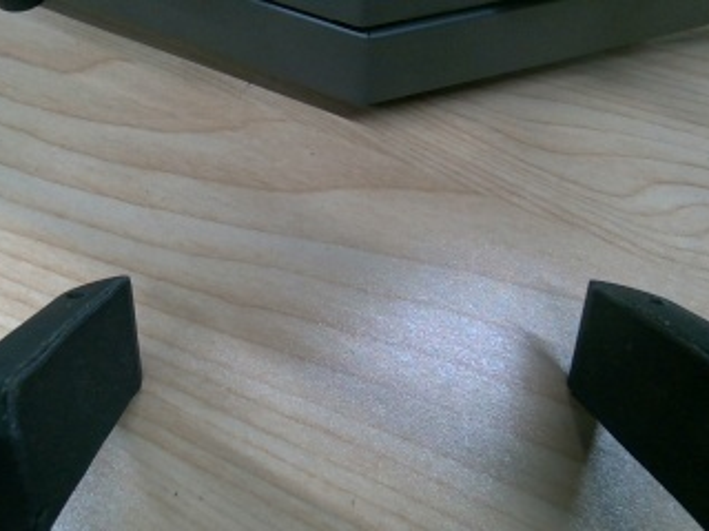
The distance between the camera and pixel (546, 459) comes out to 10.3 centimetres.
Measured from the camera, pixel (492, 308) is 12.0 centimetres away.
Looking through the camera, pixel (158, 441) is about 9.4 centimetres away.
Comparing pixel (167, 485) with pixel (72, 231), the object at greater depth is pixel (72, 231).
Pixel (519, 490) appears at a camera distance of 10.0 centimetres.
The depth of pixel (326, 304) is 11.7 centimetres.
